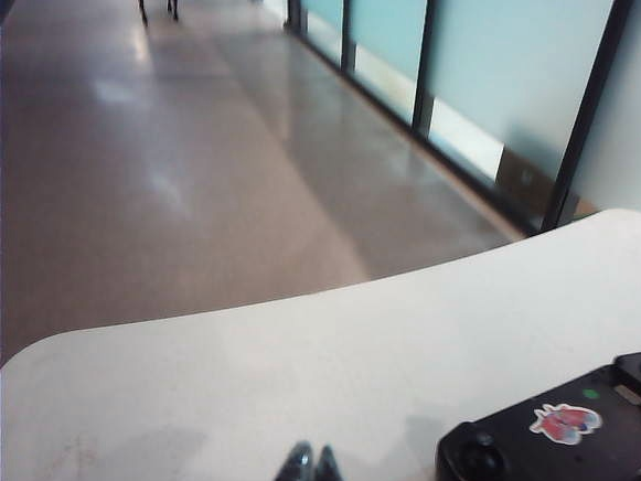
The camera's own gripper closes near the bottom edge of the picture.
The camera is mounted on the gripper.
### Is the red sticker seen at 565,424 less than 20 cm from the gripper's fingertips?
no

